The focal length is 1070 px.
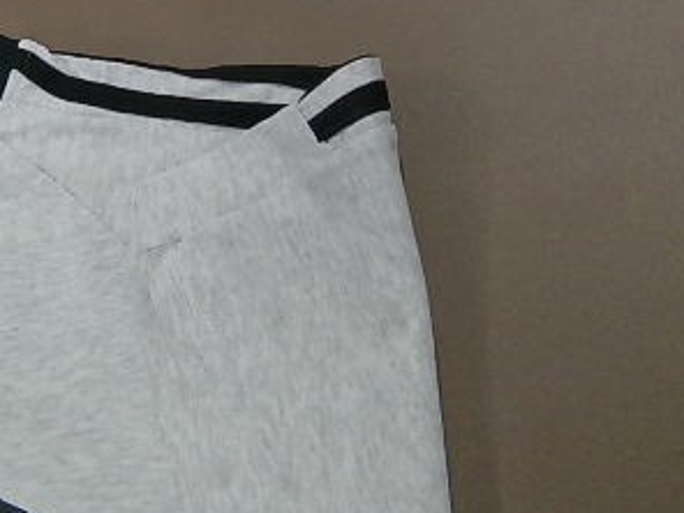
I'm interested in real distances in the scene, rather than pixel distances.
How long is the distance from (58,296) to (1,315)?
0.030 m

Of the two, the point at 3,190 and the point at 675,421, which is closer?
the point at 675,421

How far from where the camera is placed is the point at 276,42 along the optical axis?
46.1 centimetres

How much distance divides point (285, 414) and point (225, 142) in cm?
11.8

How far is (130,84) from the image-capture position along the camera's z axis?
1.545 ft

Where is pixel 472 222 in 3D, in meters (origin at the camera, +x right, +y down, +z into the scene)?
(0.049, -0.013, 0.410)

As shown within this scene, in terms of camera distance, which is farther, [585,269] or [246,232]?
[246,232]

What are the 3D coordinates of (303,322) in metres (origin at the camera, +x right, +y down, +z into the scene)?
(-0.015, 0.025, 0.417)

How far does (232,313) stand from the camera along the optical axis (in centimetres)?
42.7

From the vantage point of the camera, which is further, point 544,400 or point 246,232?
point 246,232

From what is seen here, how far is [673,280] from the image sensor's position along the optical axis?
381 mm

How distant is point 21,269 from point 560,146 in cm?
23.5

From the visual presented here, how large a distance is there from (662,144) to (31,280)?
265mm

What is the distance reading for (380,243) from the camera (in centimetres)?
40.4

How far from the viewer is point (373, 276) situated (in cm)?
40.5

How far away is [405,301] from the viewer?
1.304 feet

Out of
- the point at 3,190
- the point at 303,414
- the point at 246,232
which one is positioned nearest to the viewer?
the point at 303,414

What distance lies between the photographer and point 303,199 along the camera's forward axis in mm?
425

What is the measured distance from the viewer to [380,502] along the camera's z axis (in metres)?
0.383

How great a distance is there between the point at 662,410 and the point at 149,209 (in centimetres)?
21.5

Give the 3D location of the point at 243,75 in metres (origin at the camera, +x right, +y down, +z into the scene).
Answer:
(-0.042, -0.079, 0.459)

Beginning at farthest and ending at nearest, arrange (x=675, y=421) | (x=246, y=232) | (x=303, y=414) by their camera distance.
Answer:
(x=246, y=232), (x=303, y=414), (x=675, y=421)

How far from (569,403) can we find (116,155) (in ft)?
0.712
